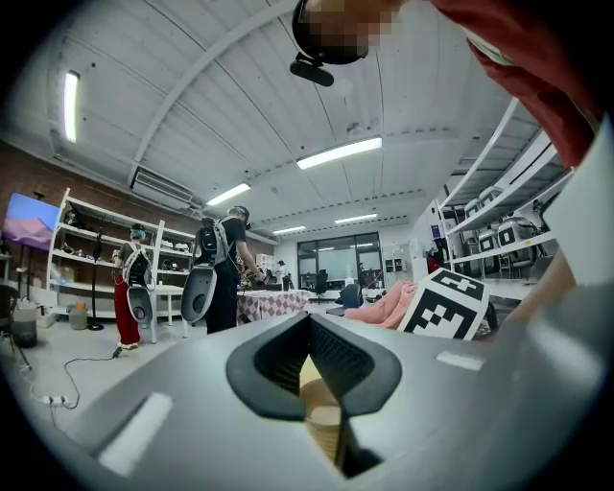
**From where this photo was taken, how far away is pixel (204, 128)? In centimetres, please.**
134.1 centimetres

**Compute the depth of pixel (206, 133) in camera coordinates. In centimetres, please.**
142.0 centimetres

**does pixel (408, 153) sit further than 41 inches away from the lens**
yes

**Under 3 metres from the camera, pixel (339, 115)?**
yes

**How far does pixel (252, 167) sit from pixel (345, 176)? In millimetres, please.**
1847 millimetres

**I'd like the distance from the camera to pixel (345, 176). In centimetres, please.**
281.0 centimetres

